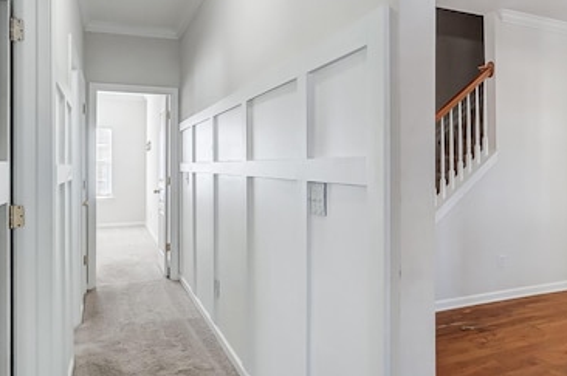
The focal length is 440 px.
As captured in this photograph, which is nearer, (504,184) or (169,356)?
(169,356)

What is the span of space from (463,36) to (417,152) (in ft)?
14.6

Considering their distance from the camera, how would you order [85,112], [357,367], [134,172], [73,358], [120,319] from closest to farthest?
[357,367] → [73,358] → [120,319] → [85,112] → [134,172]

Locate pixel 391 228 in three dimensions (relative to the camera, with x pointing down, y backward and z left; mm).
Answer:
(115, -1294, -319)

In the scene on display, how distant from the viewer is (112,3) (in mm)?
4171

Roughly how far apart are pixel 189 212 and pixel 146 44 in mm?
2070

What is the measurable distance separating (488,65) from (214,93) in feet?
8.61

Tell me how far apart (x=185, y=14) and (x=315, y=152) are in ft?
10.5

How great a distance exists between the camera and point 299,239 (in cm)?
189

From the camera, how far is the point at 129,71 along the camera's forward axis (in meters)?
4.88

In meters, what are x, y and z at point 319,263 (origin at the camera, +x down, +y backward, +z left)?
(0.29, -1.75, -0.15)

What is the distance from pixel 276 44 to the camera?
2.15 metres

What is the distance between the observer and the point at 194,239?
4.07m

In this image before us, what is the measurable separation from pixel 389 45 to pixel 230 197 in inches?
71.4

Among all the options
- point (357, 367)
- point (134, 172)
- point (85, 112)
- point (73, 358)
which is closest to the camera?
point (357, 367)

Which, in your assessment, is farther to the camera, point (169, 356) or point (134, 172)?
point (134, 172)

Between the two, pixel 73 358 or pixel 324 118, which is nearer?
pixel 324 118

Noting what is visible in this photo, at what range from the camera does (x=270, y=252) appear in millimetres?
2252

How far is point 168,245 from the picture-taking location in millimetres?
5195

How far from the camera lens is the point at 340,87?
1569 millimetres

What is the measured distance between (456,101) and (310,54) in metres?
2.77

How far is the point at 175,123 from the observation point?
4.93 metres

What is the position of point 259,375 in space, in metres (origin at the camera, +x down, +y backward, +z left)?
(0.99, -2.43, 0.12)
